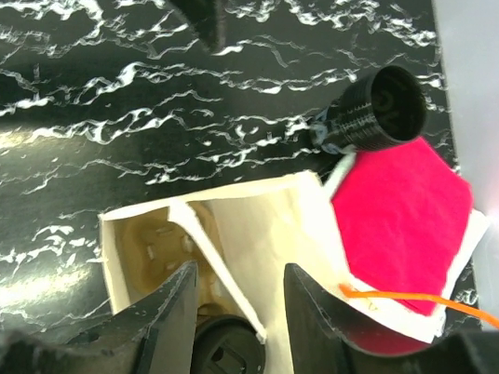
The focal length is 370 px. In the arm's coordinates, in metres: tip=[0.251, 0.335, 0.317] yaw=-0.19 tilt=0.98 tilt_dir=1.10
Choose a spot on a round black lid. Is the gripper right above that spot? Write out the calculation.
Round black lid: at (229, 356)
Going straight down, the gripper lands at: (146, 252)
Gap right in the picture ~ 0.061 m
Gap up in the picture ~ -0.093 m
Picture right, in the arm's axes = (cos(yaw), sin(yaw)) = (cos(-0.19), sin(-0.19)) = (0.982, -0.189)
Picture up, in the arm's axes = (-sin(yaw), cos(yaw)) = (0.189, 0.982)
Move = gap right * picture right + gap up * picture up = 0.061 * (0.982, -0.189) + (-0.093) * (0.189, 0.982) = (0.042, -0.103) m
Target = tip + move = (0.251, 0.335) + (0.042, -0.103) = (0.293, 0.232) m
Distance to move = sqrt(0.042**2 + (-0.103)**2) = 0.111 m
Lined up (within 0.02 m)? 0.111 >= 0.02, so no
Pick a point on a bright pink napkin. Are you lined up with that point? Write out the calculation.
Bright pink napkin: at (403, 207)
Going straight down, the gripper lands at: (146, 252)
Gap right in the picture ~ 0.339 m
Gap up in the picture ~ 0.056 m
Picture right, in the arm's axes = (cos(yaw), sin(yaw)) = (cos(-0.19), sin(-0.19)) = (0.982, -0.189)
Picture up, in the arm's axes = (-sin(yaw), cos(yaw)) = (0.189, 0.982)
Move = gap right * picture right + gap up * picture up = 0.339 * (0.982, -0.189) + 0.056 * (0.189, 0.982) = (0.343, -0.009) m
Target = tip + move = (0.251, 0.335) + (0.343, -0.009) = (0.594, 0.326) m
Distance to move = sqrt(0.343**2 + (-0.009)**2) = 0.343 m
Lined up (within 0.02 m)? 0.343 >= 0.02, so no
